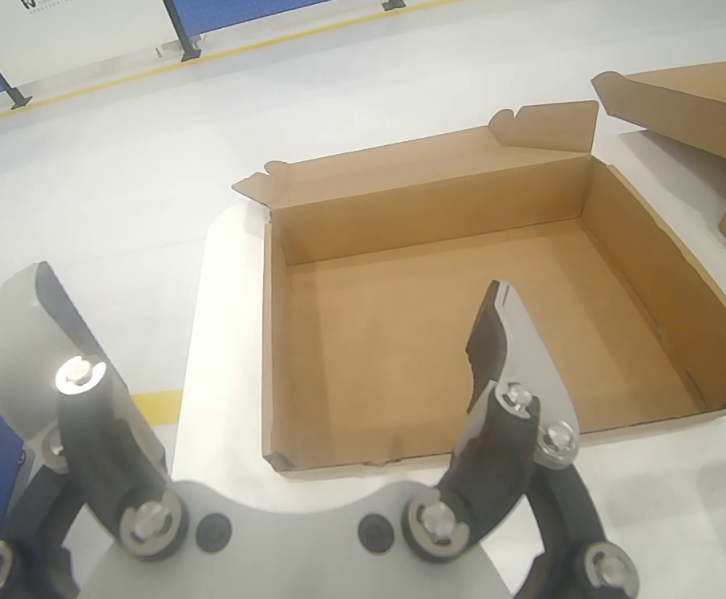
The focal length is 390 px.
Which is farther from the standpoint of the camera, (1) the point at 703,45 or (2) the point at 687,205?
(1) the point at 703,45

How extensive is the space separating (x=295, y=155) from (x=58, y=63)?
8.123ft

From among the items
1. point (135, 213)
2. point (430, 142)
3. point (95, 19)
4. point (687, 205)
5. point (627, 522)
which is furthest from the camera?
point (95, 19)

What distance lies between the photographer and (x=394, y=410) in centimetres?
31.5

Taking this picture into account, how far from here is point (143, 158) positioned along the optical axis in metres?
1.858

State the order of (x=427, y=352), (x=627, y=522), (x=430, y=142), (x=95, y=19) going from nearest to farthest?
(x=627, y=522)
(x=427, y=352)
(x=430, y=142)
(x=95, y=19)

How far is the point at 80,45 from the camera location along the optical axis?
2390mm

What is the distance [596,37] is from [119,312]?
8.798 feet

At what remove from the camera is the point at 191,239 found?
1.475 metres

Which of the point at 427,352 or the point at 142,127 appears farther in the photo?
the point at 142,127

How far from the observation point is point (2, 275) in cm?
145.7

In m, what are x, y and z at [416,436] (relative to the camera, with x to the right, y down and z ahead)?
(0.039, 0.102, 0.304)

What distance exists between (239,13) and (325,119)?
150.2 cm

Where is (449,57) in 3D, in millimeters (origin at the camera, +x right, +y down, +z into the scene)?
(490, -1344, 2098)

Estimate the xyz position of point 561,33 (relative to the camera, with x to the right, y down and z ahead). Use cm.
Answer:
(110.1, -146.1, 210.9)

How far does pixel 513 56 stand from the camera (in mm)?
2015

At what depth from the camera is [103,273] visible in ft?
4.605

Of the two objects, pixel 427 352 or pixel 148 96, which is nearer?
pixel 427 352

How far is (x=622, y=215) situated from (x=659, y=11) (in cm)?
280.0

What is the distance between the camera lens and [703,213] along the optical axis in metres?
0.407

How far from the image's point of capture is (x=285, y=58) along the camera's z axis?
92.88 inches

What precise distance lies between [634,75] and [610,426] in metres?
0.427

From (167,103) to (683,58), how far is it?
2.801 m
